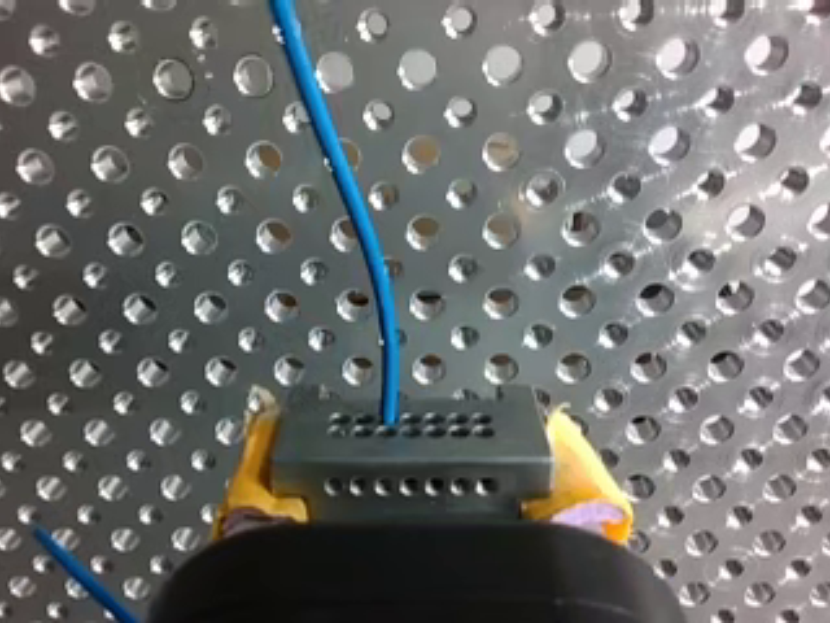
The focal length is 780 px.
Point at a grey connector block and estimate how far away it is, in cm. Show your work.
Location: (452, 465)
Edge pixels: (273, 454), (548, 454)
Size in pixels = 548 - 273 = 275 px
Real size ≈ 4.1 cm
Distance = focal length * real size / size in pixels = 780 * 4.1 / 275 = 11.6 cm
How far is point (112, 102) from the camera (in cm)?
19.5
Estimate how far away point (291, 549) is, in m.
0.081
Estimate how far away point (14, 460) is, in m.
0.246
